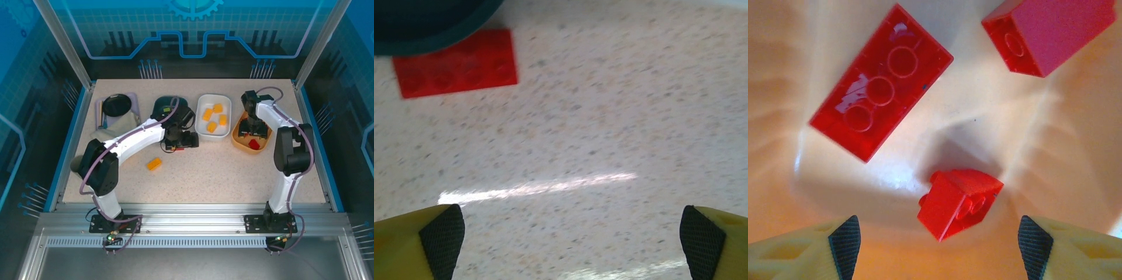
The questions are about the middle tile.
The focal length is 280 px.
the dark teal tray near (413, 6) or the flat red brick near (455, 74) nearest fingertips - the flat red brick
